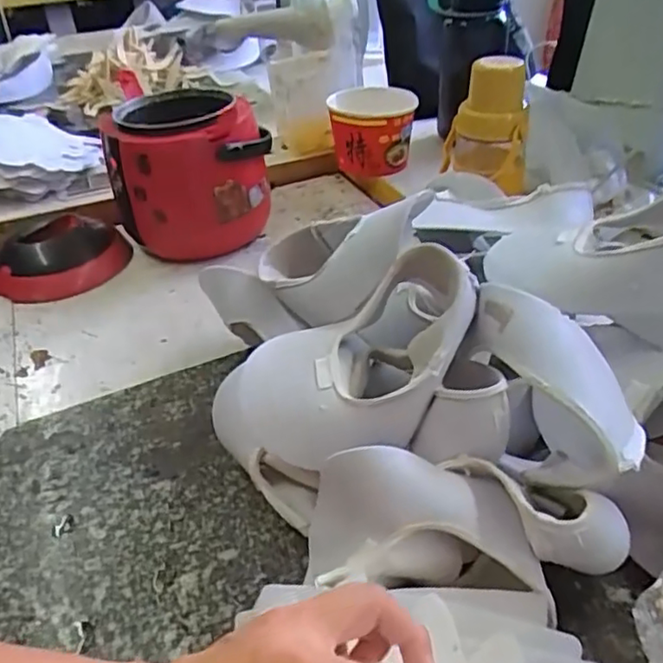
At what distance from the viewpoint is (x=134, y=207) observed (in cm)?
70.9

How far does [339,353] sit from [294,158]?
0.543 meters

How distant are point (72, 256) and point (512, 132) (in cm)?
53.4

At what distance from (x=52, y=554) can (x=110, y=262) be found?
400 millimetres

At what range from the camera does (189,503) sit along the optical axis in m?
0.452

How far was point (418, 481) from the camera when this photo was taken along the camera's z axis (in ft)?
1.170

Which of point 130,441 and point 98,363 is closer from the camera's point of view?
point 130,441

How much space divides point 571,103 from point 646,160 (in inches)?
4.96

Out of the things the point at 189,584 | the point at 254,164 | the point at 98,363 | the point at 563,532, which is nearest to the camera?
the point at 563,532

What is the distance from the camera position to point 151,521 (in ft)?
1.450

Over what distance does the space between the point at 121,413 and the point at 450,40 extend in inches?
25.80

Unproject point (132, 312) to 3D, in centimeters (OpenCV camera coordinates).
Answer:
(-21.6, -2.0, 68.5)

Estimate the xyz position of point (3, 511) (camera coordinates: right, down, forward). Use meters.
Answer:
(-0.239, 0.131, 0.458)

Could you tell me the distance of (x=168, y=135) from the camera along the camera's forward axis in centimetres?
65.3

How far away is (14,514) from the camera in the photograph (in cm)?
45.6

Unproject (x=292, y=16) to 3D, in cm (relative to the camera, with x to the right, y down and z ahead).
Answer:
(-4.8, -39.3, 78.6)

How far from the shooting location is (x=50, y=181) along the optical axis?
83.9 centimetres

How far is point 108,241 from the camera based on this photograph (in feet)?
2.596

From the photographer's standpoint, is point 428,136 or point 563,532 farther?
point 428,136

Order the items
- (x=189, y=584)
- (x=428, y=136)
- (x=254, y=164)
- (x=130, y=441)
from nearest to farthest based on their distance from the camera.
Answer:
(x=189, y=584)
(x=130, y=441)
(x=254, y=164)
(x=428, y=136)

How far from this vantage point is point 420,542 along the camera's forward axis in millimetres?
348

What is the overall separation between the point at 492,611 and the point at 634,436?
11.7cm

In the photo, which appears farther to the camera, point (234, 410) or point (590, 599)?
point (234, 410)
